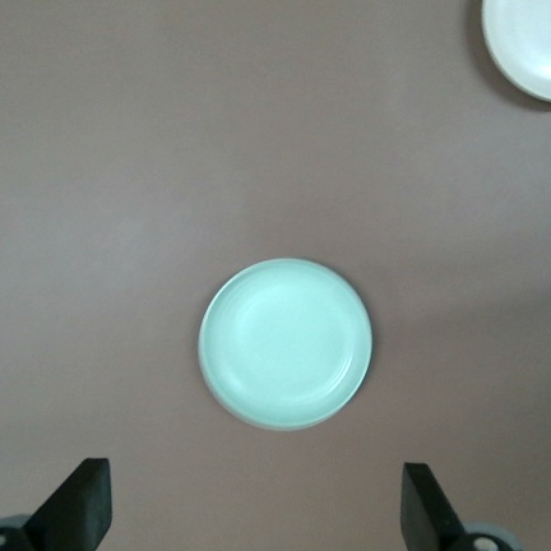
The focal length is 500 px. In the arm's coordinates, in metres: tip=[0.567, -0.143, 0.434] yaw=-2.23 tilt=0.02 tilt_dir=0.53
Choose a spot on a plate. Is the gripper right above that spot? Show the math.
Plate: pixel (286, 333)
Going straight down, the gripper lands at: (285, 321)
Offset right in the image ≈ 0.001 m
Offset up in the image ≈ -0.014 m
Image right, in the arm's axes = (cos(yaw), sin(yaw)) = (cos(-2.23), sin(-2.23)) = (-0.612, -0.790)
Image up, in the arm's axes = (-sin(yaw), cos(yaw)) = (0.790, -0.612)
Move = offset right × image right + offset up × image up = 0.001 × (-0.612, -0.790) + (-0.014) × (0.790, -0.612) = (-0.012, 0.008) m
New position = tip + move = (0.567, -0.143) + (-0.012, 0.008) = (0.555, -0.135) m
Distance to move = √((-0.012)² + 0.008²) = 0.014 m
Lined up (within 0.02 m)? 0.014 < 0.02, so yes
